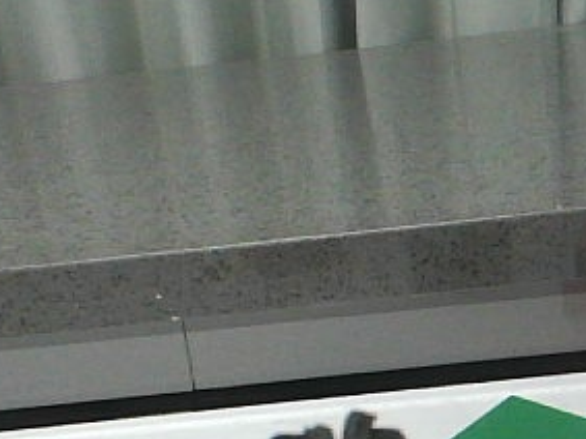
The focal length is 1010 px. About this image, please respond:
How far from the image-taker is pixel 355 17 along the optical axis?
3.860 ft

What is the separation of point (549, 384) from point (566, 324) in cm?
3.4

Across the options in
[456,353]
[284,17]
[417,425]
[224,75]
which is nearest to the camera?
[417,425]

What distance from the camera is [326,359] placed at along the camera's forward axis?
56.7 cm

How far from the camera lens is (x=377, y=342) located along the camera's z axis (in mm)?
561

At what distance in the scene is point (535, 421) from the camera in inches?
16.42

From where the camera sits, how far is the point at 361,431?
11.3 cm

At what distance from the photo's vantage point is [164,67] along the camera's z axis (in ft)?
3.96

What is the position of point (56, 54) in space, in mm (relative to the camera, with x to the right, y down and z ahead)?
(-267, -186, 1176)

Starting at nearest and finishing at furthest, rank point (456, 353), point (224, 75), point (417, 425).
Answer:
point (417, 425)
point (456, 353)
point (224, 75)

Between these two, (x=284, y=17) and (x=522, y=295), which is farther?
(x=284, y=17)

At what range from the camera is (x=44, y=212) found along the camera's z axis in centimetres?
64.5

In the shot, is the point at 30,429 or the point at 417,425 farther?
the point at 30,429

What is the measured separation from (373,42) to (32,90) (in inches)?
15.17

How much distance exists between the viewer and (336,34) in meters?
1.17

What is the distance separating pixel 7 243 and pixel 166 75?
22.31 inches

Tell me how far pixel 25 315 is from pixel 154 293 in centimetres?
7.2

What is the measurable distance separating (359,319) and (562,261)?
11.3 cm

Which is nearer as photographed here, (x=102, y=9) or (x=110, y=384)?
(x=110, y=384)

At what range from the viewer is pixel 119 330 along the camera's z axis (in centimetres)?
55.8

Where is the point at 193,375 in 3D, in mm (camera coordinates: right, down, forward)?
(-56, 89, 575)

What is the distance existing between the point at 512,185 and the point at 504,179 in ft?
0.05

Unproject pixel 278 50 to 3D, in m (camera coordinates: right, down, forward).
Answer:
(-0.017, -0.197, 1.198)
